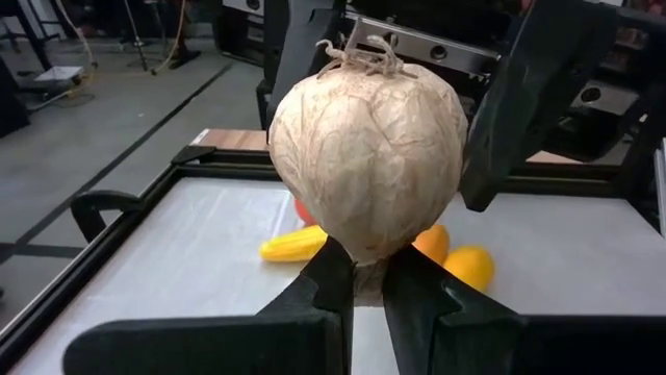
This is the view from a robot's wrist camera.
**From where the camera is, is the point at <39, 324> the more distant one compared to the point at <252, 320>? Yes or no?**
yes

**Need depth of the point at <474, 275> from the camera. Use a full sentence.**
The estimated depth of the point at <474, 275> from the camera is 0.345 m.

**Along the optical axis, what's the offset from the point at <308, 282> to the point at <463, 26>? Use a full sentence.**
Subtracting the depth of the point at <308, 282> from that of the point at <463, 26> gives 0.060 m.

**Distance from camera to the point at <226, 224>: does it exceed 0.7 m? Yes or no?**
no

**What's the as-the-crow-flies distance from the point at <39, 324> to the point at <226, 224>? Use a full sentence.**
The real-world distance between the point at <39, 324> and the point at <226, 224> is approximately 0.220 m.

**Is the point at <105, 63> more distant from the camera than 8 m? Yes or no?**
no

